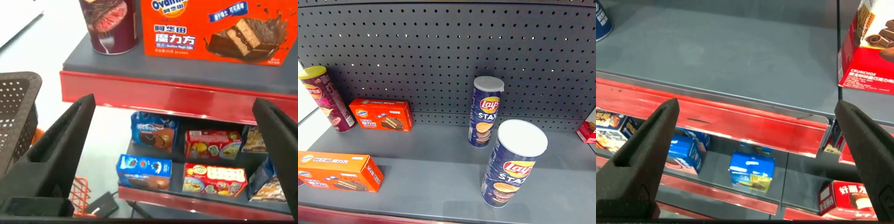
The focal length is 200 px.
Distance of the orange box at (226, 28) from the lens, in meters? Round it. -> About 0.22 m.
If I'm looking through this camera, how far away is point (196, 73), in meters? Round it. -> About 0.24 m.
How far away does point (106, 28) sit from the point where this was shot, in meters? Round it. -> About 0.25 m from the camera.
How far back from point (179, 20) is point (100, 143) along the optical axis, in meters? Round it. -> I'd say 0.93 m.
